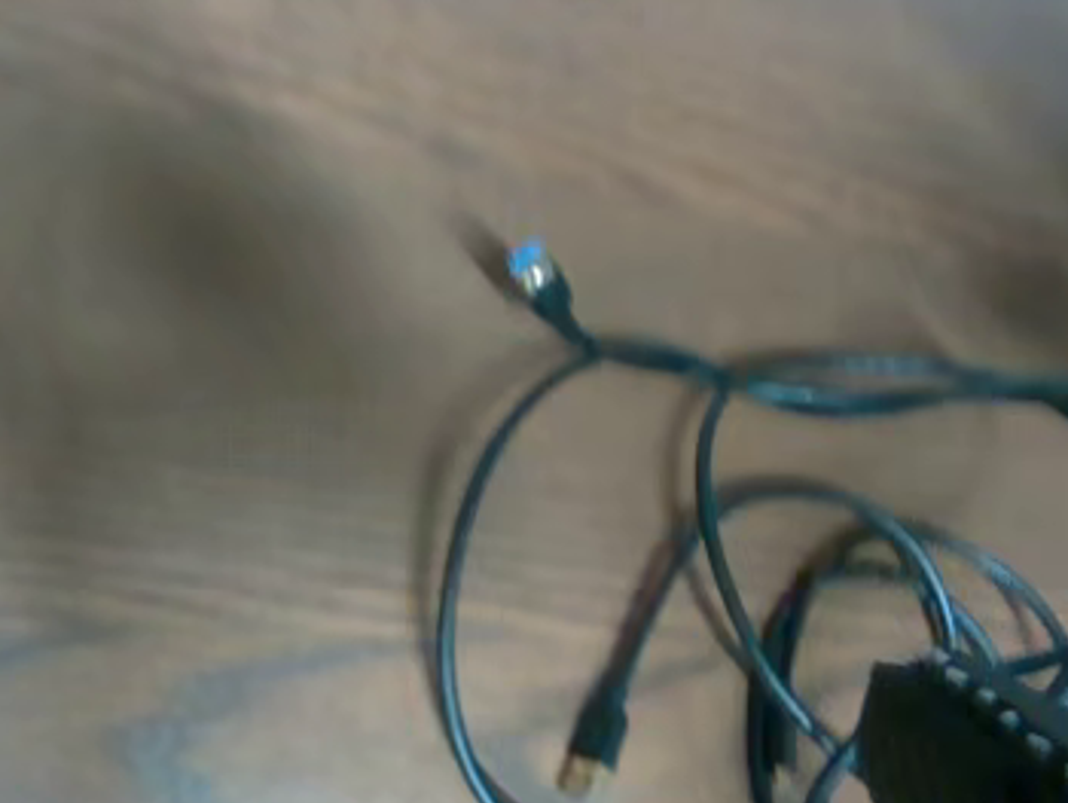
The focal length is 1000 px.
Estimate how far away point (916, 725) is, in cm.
9.3
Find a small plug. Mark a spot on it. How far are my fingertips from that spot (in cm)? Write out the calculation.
Where the fingertips would meet: at (402, 709), depth ≈ 9.5 cm
Small plug: at (599, 734), depth ≈ 33.5 cm
Ahead = object depth − fingertip depth = 33.5 − 9.5 = 24.0 cm
Right of the fingertips ≈ 6.4 cm
Down from the fingertips ≈ 9.4 cm
Distance = √(ahead² + right² + down²) = √(24.0² + 6.4² + 9.4²) = 26.6 cm
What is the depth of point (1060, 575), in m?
0.423
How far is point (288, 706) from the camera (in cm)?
31.2
